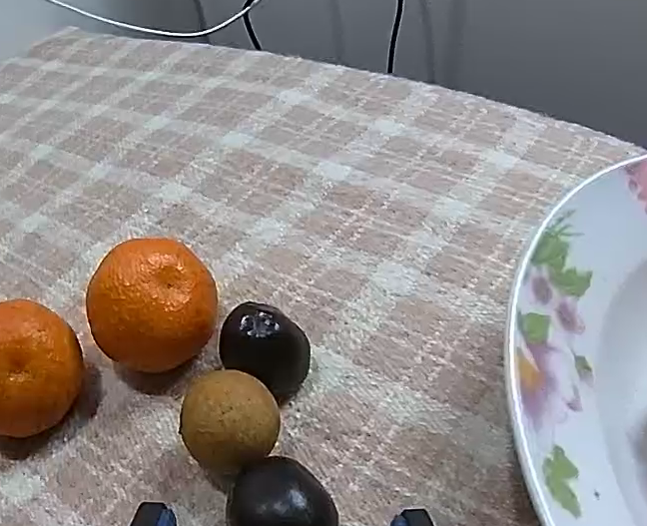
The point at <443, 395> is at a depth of 15.0 centimetres.
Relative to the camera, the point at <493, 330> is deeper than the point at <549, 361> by 4.1 centimetres.
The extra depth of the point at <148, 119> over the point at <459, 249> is 8.2 centimetres.
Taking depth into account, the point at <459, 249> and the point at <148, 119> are 15.9 centimetres apart.
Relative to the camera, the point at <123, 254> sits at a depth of 15.8 centimetres.
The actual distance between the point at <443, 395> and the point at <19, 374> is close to 10.8 centimetres.
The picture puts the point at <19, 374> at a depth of 14.0 centimetres.
